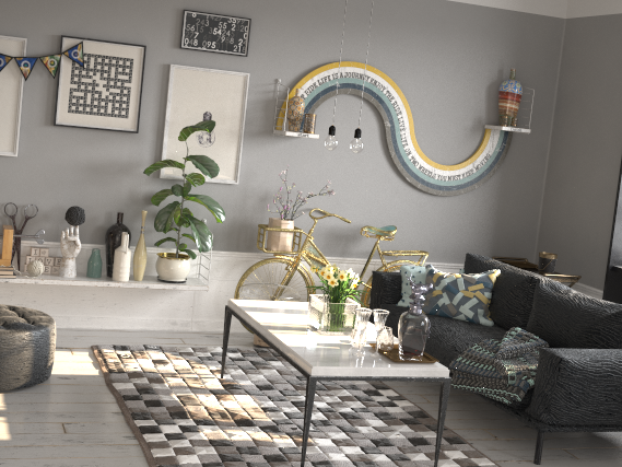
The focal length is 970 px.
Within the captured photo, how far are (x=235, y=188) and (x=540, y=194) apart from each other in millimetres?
2580

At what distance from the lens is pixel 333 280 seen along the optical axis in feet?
16.7

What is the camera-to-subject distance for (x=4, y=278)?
20.5 ft

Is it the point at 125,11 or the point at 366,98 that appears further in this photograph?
the point at 366,98

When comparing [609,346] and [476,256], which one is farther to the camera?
[476,256]

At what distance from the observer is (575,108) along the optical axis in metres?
7.57

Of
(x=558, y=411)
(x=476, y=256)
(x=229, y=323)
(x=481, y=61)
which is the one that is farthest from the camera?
(x=481, y=61)

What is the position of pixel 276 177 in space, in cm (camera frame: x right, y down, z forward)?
(-26, -41, 710)

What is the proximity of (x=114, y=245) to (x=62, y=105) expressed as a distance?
1010 millimetres

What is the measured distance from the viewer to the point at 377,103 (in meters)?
7.25

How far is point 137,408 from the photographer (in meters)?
5.10

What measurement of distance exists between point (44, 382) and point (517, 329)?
2.73m

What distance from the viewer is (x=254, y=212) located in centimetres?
709

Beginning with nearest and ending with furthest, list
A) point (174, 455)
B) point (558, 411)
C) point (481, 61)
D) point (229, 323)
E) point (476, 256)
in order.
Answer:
point (174, 455), point (558, 411), point (229, 323), point (476, 256), point (481, 61)

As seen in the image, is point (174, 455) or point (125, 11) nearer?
point (174, 455)

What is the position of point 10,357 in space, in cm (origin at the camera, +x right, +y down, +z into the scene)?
(-160, 66, 512)

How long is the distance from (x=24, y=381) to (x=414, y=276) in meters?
2.79

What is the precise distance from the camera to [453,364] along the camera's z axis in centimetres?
559

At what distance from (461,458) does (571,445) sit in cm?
81

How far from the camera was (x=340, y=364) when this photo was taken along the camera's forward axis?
14.9ft

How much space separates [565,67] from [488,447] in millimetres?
3683

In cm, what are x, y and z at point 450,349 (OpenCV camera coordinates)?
(83, 69, 583)

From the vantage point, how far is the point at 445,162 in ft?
24.8
